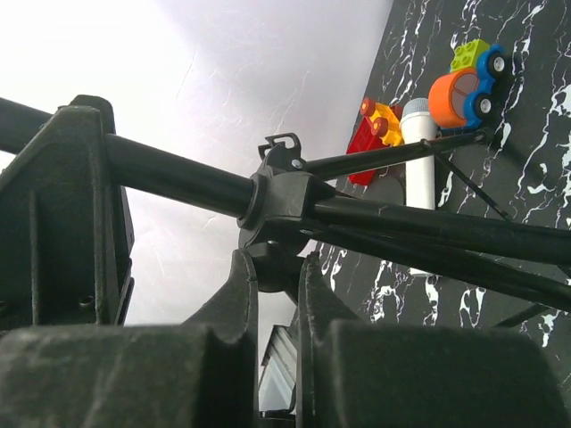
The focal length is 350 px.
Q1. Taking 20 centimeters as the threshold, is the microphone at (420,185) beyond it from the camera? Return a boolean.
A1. true

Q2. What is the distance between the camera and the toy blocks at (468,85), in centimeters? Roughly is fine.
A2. about 39 centimeters

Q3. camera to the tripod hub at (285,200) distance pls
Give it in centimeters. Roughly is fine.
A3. about 15 centimeters

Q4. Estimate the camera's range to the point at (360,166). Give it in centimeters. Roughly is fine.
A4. about 25 centimeters

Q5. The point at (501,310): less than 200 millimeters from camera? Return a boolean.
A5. false

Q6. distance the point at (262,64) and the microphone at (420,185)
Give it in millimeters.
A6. about 409 millimeters

